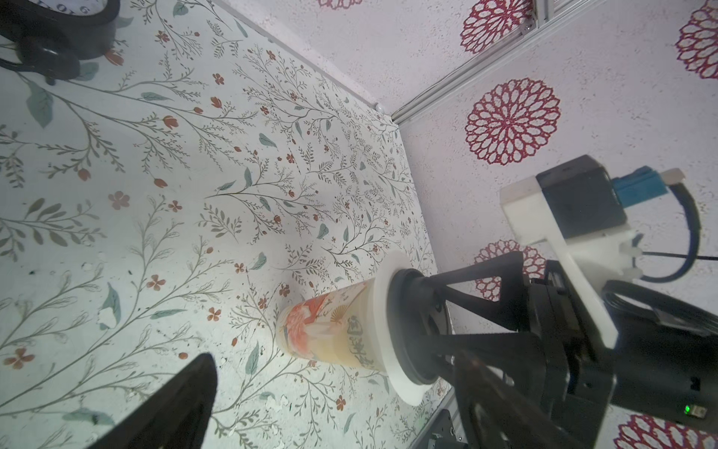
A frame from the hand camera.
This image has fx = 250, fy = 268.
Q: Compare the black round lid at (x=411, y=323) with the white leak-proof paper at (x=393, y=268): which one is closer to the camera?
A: The closer one is the black round lid.
